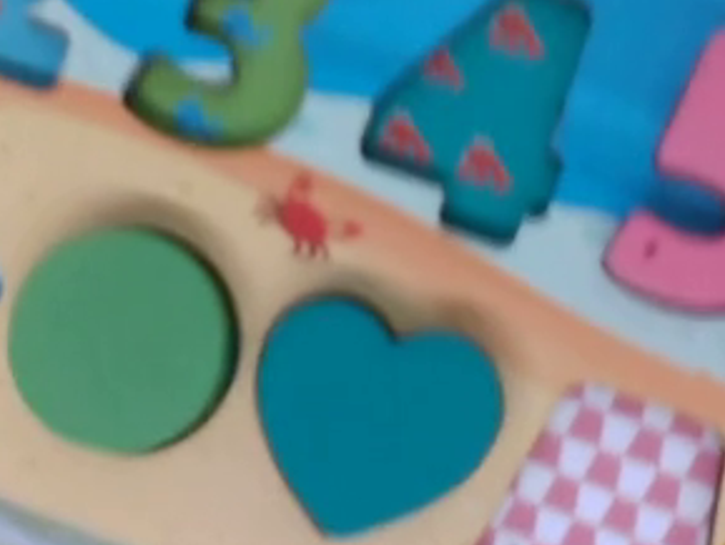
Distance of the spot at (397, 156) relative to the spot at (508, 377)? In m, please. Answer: 0.039 metres
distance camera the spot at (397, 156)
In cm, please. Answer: 23.9 centimetres
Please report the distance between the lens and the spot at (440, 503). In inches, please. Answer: 9.3 inches
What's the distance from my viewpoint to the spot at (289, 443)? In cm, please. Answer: 23.4 centimetres
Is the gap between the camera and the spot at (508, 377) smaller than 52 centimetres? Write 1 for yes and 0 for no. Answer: 1
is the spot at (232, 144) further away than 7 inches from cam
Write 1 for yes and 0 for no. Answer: 1
